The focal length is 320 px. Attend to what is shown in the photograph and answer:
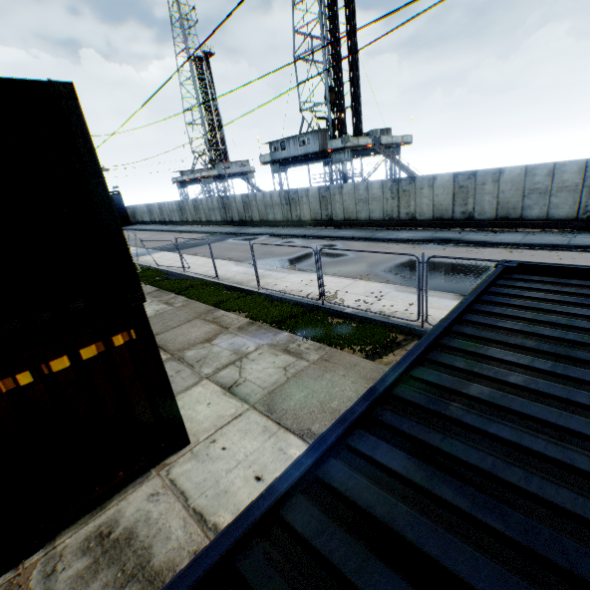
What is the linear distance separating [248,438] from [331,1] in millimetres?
38139

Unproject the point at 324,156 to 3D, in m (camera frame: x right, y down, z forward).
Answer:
(3.09, -14.47, 33.65)

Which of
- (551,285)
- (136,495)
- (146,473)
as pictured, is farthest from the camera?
(146,473)

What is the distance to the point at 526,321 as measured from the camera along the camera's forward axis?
3176 mm

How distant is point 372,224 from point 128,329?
22.0m

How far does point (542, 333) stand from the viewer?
2902mm

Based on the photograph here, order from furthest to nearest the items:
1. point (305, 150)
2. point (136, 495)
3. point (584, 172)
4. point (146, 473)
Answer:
point (305, 150)
point (584, 172)
point (146, 473)
point (136, 495)

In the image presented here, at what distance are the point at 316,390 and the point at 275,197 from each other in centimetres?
2658

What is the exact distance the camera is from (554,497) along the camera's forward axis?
155cm

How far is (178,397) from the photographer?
7.70 m

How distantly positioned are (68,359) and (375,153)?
39.0 metres

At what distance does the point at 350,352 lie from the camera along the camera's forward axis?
880cm

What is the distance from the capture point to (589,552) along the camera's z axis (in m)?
1.32

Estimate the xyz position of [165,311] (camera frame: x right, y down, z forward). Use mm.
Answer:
(-5406, 695, 13471)

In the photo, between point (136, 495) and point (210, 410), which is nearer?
point (136, 495)

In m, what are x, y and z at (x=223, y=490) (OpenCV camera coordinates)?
(-1.15, 3.17, 5.14)

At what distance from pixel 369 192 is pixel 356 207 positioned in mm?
1625

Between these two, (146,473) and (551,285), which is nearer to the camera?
(551,285)

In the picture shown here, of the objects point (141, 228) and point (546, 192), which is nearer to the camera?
point (546, 192)

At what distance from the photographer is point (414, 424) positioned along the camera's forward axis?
2.12 meters

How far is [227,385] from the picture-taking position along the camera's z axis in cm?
787

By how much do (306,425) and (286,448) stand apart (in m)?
0.66

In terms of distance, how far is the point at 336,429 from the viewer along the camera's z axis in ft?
6.69
